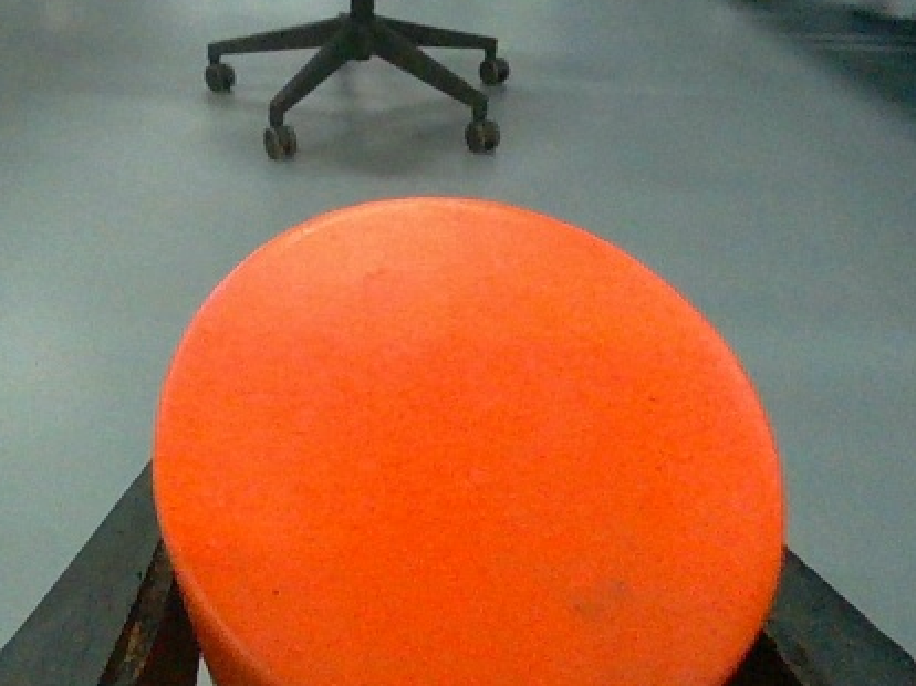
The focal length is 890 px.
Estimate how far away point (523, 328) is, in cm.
6.7
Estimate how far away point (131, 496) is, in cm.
7.8
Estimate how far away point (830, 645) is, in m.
0.066
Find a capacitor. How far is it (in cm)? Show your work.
Location: (472, 474)
Opposite edges: (155, 489), (784, 489)
Apparent size = 784 - 155 = 629 px
Real size: about 4.6 cm
Distance from the camera = focal length * real size / apparent size = 890 * 4.6 / 629 = 6.5 cm
